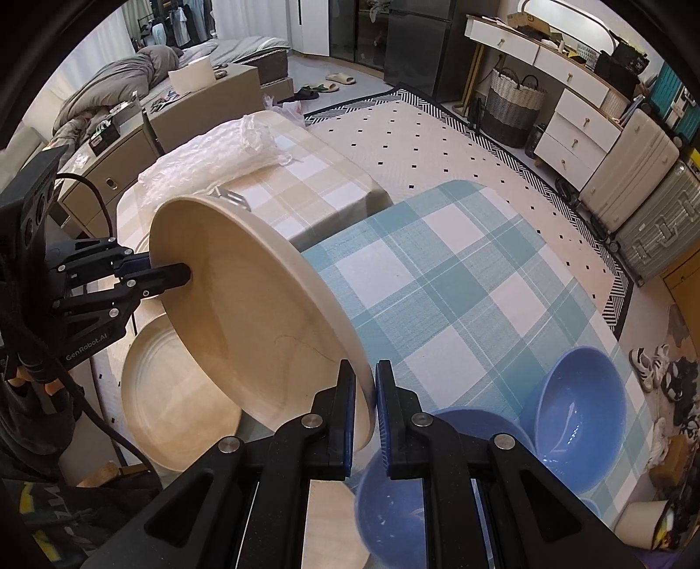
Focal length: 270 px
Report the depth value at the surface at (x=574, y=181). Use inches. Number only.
40

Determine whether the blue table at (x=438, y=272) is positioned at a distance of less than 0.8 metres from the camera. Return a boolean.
true

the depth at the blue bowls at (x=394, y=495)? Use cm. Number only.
20

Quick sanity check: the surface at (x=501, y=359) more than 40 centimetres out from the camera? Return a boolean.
false

